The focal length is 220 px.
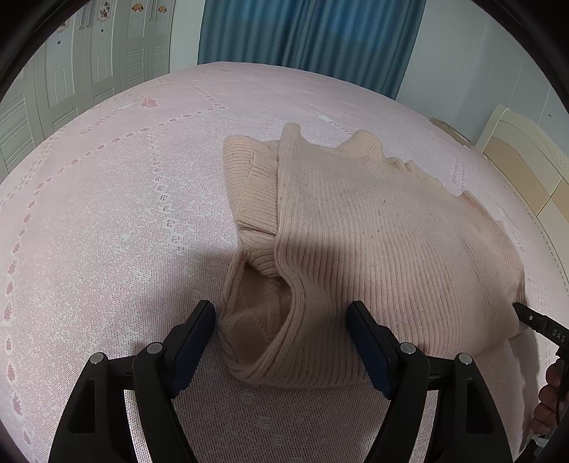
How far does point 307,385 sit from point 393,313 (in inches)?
2.48

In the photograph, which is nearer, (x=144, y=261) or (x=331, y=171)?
(x=144, y=261)

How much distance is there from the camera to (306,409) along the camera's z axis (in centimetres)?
8.9

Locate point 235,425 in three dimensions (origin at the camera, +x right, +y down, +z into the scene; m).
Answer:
(-0.022, 0.087, 0.079)

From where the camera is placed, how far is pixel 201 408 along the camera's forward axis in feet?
0.265

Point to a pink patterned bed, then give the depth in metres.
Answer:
[107,221], 0.141 metres

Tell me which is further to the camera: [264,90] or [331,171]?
[264,90]

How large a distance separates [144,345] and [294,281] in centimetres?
9.1

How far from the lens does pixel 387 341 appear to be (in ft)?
0.245

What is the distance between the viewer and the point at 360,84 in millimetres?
1487

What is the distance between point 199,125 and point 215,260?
0.238m

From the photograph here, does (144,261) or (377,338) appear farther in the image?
(144,261)

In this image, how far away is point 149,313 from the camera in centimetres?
10.8

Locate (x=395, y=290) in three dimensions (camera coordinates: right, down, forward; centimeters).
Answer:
(7.0, 2.7, 11.8)

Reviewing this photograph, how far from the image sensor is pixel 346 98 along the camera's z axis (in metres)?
0.591

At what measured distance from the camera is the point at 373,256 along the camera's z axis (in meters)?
0.127

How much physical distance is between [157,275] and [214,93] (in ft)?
1.536

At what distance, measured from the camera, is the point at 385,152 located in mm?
323
